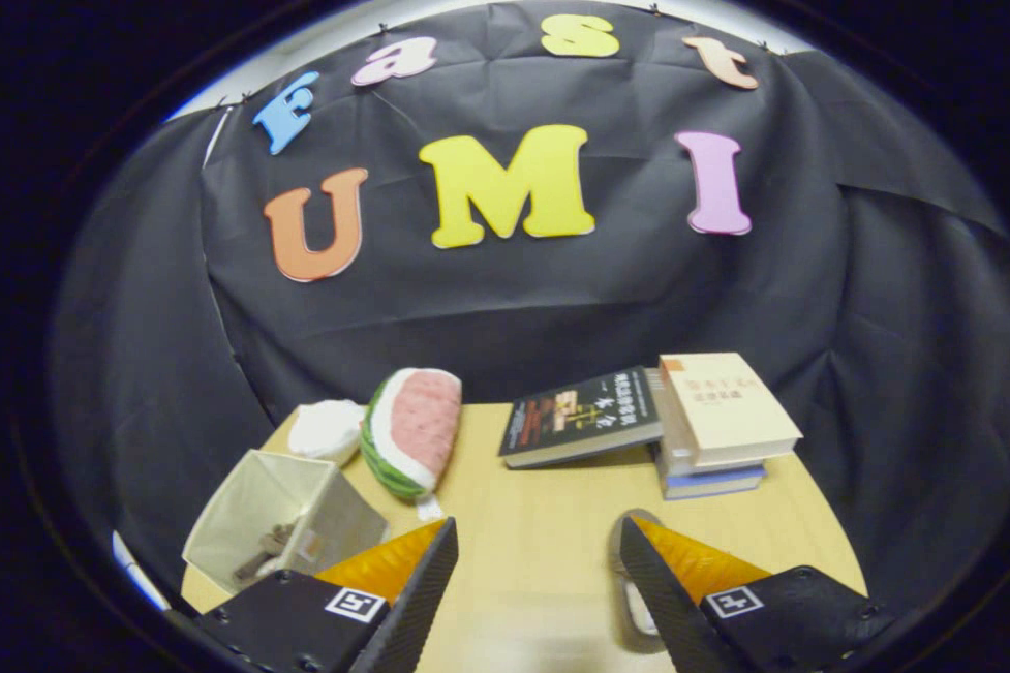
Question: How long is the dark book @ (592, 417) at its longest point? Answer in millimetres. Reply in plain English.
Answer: Taking its longest dimension, the dark book @ (592, 417) measures about 259 millimeters.

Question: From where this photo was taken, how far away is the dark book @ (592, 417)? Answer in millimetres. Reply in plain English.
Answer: Judging by eye, the dark book @ (592, 417) is 529 millimeters from the camera.

